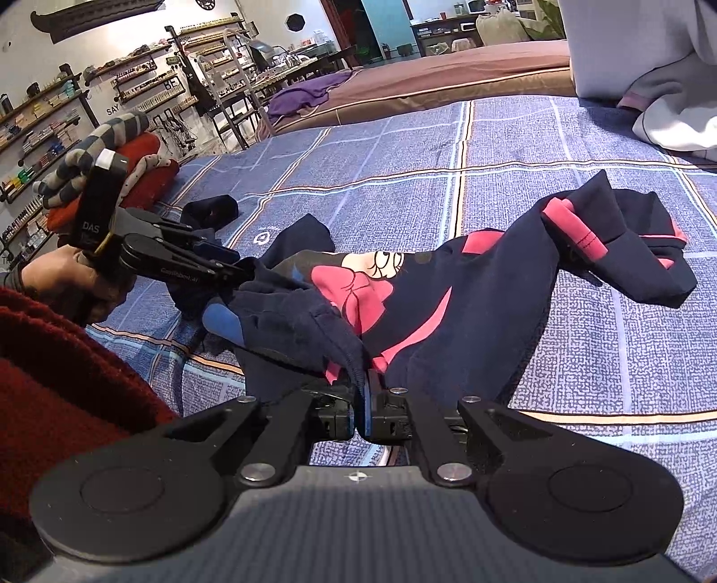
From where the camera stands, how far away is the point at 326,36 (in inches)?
154.18

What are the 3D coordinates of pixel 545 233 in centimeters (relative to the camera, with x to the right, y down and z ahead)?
(14.1, -4.7, 22.4)

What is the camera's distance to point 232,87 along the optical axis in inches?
143.83

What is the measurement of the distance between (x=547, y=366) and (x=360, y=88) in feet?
3.647

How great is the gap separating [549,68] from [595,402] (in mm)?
1056

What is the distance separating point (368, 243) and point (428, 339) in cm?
16.8

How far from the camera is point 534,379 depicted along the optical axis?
0.620 feet

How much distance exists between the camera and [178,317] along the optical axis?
0.372 m

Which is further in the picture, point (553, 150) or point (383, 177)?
point (383, 177)

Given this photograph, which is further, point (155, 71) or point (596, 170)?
point (155, 71)

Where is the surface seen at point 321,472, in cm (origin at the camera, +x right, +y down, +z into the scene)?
(-0.7, 3.4, 5.7)

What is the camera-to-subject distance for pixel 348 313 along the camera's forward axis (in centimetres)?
25.2

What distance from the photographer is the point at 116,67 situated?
208.1cm

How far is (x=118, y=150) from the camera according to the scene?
0.519 m

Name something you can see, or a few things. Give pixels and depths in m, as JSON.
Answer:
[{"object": "blue plaid bedspread", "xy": [559, 134], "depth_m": 0.366}]

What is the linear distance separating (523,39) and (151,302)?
2427 mm

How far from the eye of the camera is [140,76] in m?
2.409

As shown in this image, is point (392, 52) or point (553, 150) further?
point (392, 52)
